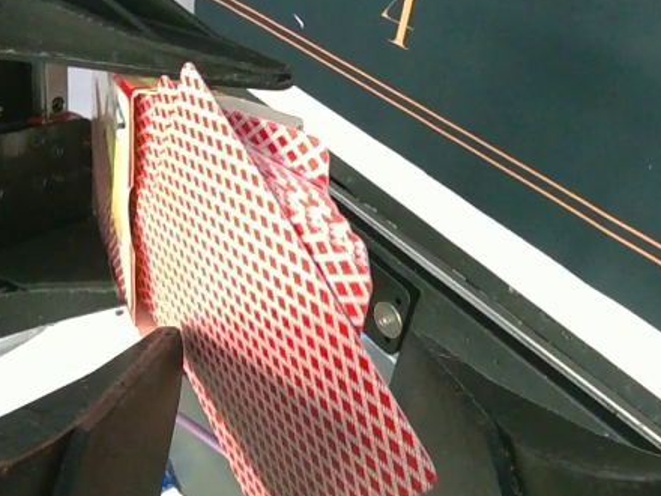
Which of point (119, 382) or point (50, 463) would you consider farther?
point (119, 382)

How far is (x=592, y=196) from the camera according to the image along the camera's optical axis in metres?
0.31

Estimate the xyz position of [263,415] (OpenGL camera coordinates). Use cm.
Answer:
(-1.4, -3.4, -12.0)

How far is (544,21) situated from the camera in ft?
1.01

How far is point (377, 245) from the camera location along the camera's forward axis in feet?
1.52

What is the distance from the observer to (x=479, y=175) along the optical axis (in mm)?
367

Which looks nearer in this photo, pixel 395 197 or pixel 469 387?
pixel 469 387

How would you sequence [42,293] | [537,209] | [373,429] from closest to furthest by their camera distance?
[373,429], [42,293], [537,209]

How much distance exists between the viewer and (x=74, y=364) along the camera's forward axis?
37.9cm

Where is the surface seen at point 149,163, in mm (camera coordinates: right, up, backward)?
(-44, 20, -142)

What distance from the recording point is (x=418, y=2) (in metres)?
0.37

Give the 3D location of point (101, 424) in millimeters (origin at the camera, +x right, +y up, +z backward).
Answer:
(-34, -26, -86)

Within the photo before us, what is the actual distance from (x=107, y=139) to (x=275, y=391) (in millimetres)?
98

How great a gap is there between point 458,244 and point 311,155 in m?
0.30

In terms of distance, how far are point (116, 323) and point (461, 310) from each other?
238mm

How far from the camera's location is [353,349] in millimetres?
98

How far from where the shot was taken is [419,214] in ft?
1.37

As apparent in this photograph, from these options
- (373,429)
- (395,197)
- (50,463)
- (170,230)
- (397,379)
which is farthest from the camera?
(397,379)

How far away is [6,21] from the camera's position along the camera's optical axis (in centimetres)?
14.2

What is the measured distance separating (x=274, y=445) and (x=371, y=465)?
0.03m

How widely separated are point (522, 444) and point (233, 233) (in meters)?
0.07

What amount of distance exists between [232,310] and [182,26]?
103mm

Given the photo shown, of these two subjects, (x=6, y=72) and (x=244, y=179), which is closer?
(x=244, y=179)
